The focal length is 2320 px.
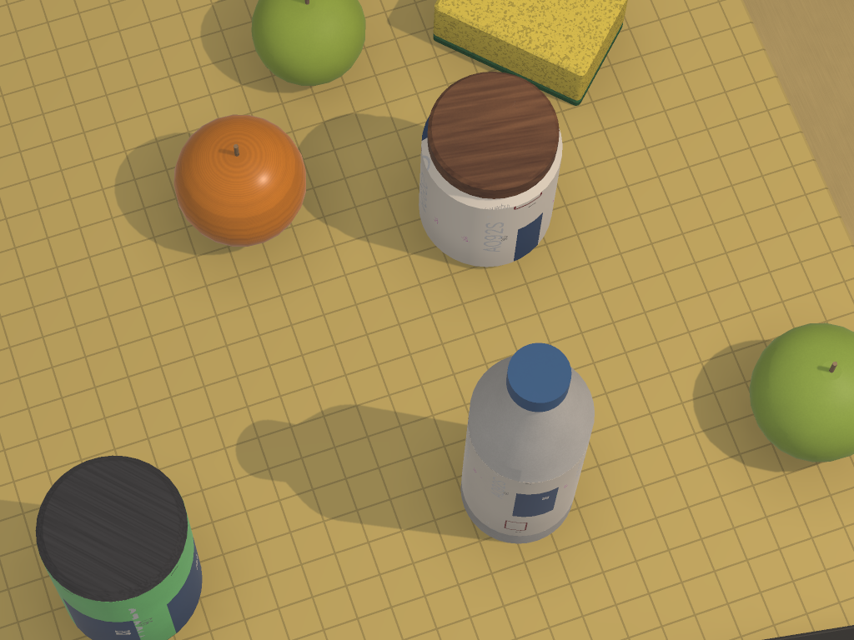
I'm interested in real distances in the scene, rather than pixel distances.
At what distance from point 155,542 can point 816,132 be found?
1.189 m

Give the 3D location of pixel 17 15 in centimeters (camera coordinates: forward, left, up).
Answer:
(135.2, 23.9, 17.8)

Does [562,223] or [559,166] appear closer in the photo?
[559,166]

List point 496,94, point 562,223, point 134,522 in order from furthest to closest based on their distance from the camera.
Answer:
point 562,223 > point 496,94 > point 134,522

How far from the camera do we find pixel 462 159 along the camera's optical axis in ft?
3.967

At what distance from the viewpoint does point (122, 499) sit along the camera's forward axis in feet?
3.713

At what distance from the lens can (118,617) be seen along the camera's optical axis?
1.146 m

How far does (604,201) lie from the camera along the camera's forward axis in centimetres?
131.6

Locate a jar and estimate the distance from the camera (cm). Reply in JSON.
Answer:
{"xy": [489, 168], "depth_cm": 120.8}

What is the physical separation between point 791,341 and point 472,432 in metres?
0.197

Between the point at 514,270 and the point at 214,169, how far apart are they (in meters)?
0.180

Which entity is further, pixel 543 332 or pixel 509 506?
pixel 543 332

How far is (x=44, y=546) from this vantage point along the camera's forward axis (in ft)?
3.684

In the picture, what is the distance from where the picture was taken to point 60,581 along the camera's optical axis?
44.07 inches

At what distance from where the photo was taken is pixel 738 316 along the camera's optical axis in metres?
1.292

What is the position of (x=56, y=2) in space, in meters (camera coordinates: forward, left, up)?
(1.356, 0.217, 0.186)

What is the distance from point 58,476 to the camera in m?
1.250

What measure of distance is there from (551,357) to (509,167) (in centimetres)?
15.7
